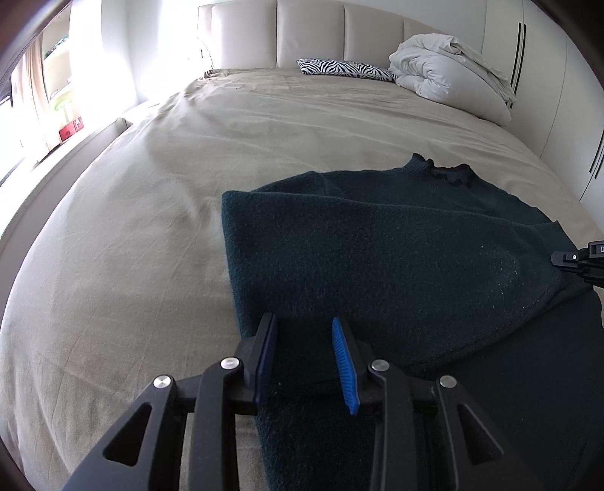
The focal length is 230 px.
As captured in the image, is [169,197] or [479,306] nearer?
[479,306]

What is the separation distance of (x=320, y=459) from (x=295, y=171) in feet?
0.815

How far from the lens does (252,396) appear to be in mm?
65

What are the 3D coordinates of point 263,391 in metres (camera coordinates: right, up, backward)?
(-0.014, -0.046, -0.073)

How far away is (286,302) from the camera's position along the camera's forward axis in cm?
12.7

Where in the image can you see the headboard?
[313,33]

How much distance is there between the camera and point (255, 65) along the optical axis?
117.9 centimetres

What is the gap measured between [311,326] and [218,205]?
142mm

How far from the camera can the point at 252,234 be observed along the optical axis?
153 mm

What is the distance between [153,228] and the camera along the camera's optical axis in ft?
0.582

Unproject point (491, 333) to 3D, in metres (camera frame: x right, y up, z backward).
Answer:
(0.126, -0.048, -0.112)

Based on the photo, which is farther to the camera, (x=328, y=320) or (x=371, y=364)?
(x=328, y=320)

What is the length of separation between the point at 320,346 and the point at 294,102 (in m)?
0.551

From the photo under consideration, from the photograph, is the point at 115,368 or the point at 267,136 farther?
the point at 267,136

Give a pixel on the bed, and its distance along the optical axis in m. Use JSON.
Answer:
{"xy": [150, 227], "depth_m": 0.178}

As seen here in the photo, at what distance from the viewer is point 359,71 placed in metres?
1.032

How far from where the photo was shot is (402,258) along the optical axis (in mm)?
148

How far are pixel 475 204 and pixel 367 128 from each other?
0.236 meters

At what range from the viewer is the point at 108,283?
138mm
